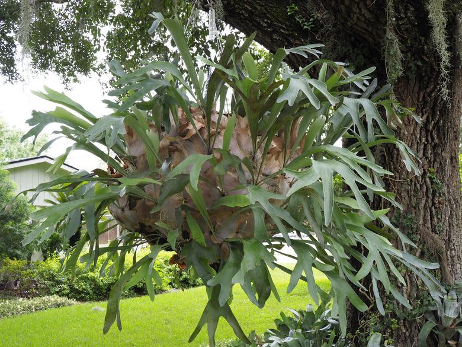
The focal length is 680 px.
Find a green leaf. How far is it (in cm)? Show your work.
Position in the image: (184, 53)
Opposite edges: (170, 18), (204, 104)
Apparent span = √((204 - 170)² + (104 - 18)²) = 92 px
Actual span ≈ 32.6 cm
Depth = focal length × actual span / apparent span = 680 × 32.6 / 92 = 241.0 cm
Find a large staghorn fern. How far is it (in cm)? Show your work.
Position in the image: (234, 177)
Opposite edges: (27, 135), (391, 197)
Apparent span = √((391 - 27)² + (197 - 135)²) = 369 px
Actual span ≈ 131.5 cm
Depth = focal length × actual span / apparent span = 680 × 131.5 / 369 = 242.3 cm
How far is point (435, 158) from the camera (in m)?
3.076
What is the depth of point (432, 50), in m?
3.040
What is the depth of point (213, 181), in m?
2.393
